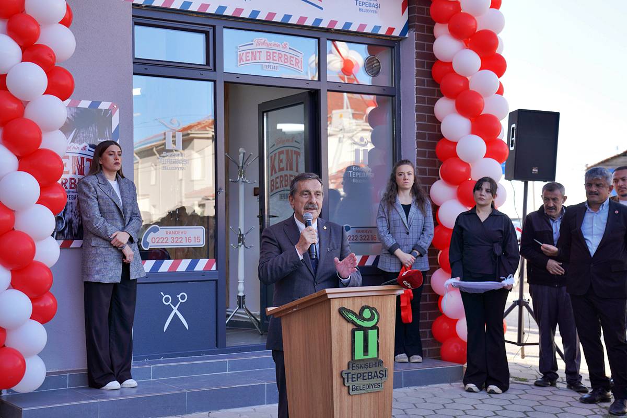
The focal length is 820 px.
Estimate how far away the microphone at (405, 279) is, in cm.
425.0
